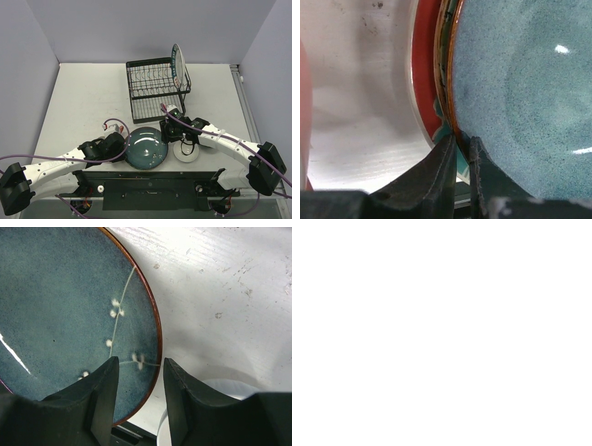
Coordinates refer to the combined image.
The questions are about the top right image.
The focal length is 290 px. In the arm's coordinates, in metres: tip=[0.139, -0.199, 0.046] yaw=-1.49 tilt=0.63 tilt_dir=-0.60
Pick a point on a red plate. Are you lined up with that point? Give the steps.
Red plate: at (426, 43)
Spot straight below the gripper: (439, 111)
Offset right in the image ~ -0.014 m
Offset up in the image ~ 0.049 m
Image right, in the arm's axes = (cos(yaw), sin(yaw)) = (cos(-1.49), sin(-1.49)) = (0.081, -0.997)
Image up, in the arm's axes = (-sin(yaw), cos(yaw)) = (0.997, 0.081)
Move = offset right * image right + offset up * image up = -0.014 * (0.081, -0.997) + 0.049 * (0.997, 0.081) = (0.048, 0.018) m
New position = tip + move = (0.139, -0.199) + (0.048, 0.018) = (0.187, -0.181) m
Distance to move = sqrt(0.048**2 + 0.018**2) = 0.051 m
Lined up (within 0.02 m)? 0.051 >= 0.02, so no
